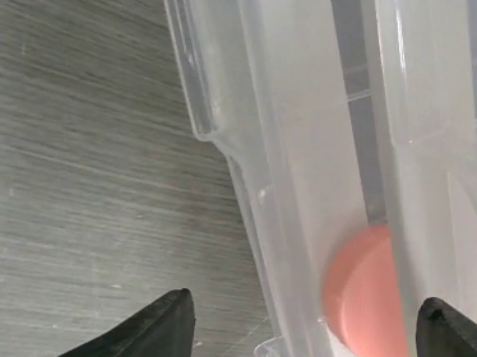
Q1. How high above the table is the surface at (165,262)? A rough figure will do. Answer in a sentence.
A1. It's 0 inches up.

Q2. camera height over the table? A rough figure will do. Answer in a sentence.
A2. The camera is at 10 inches.

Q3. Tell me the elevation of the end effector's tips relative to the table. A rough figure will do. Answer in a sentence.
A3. The tips are 5 inches up.

